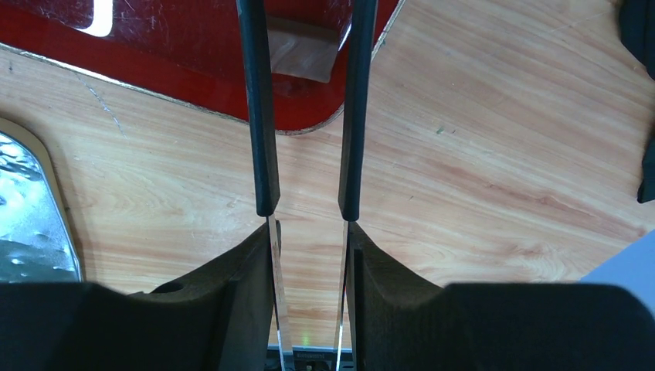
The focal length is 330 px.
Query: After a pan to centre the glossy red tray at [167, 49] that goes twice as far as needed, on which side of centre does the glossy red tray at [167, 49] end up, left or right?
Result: right
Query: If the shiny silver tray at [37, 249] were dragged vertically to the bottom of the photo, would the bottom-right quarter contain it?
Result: no
